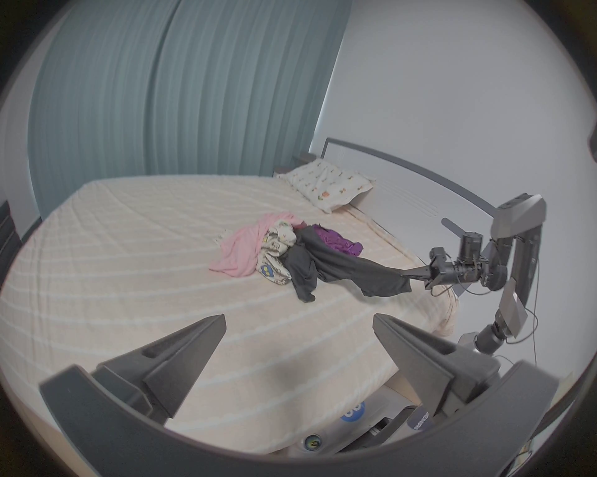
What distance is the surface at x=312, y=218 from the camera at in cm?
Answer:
86.2 centimetres
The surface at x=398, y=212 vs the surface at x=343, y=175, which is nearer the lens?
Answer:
the surface at x=398, y=212
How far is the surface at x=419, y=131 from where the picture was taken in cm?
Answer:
66.7 centimetres
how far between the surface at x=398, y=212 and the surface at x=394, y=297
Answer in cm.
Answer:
55.1 centimetres
